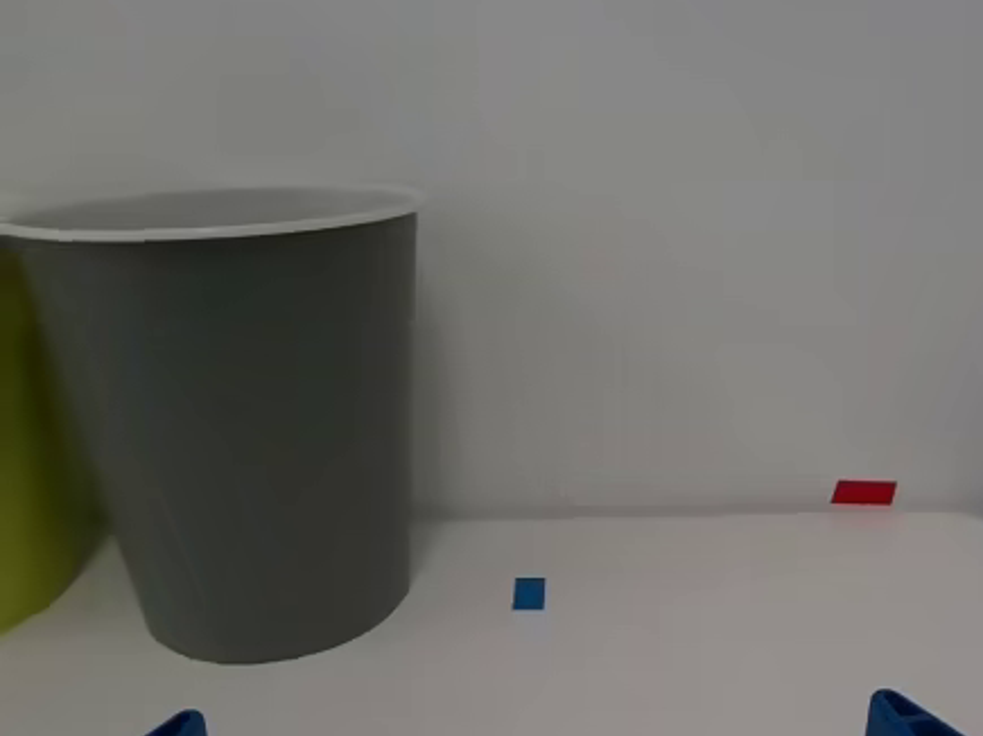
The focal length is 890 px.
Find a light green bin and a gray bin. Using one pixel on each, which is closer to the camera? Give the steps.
Light green bin: at (37, 448), depth ≈ 50.8 cm
Gray bin: at (238, 412), depth ≈ 41.1 cm
Compare the depths: 41.1 < 50.8
Closer: gray bin
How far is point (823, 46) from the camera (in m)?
0.52
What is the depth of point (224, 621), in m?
0.46
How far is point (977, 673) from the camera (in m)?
0.46
